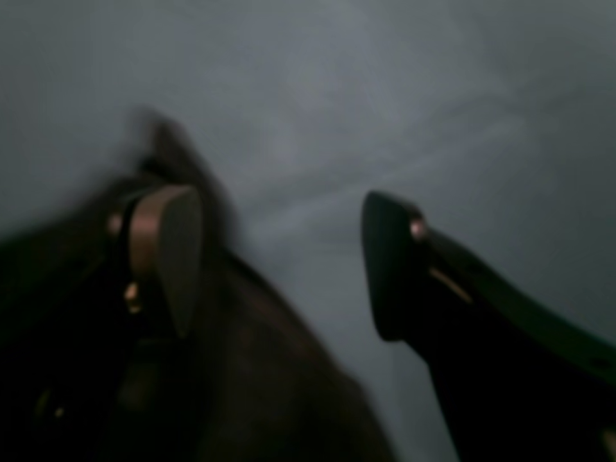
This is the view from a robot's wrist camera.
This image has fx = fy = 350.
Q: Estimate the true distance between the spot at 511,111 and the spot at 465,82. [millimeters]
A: 28 millimeters
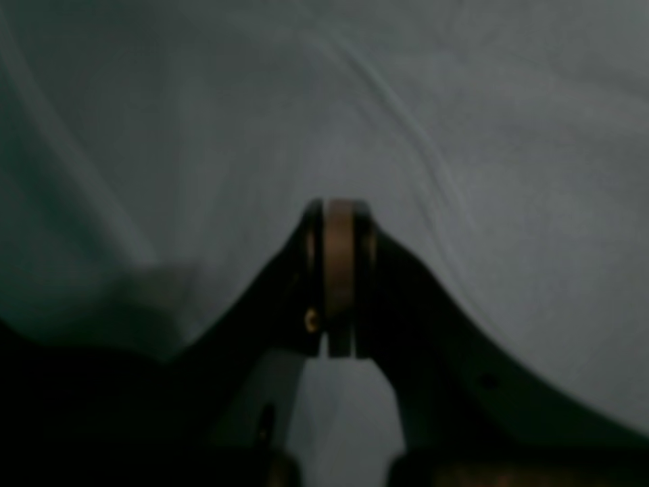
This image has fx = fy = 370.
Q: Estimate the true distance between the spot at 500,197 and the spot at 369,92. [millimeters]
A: 89 millimeters
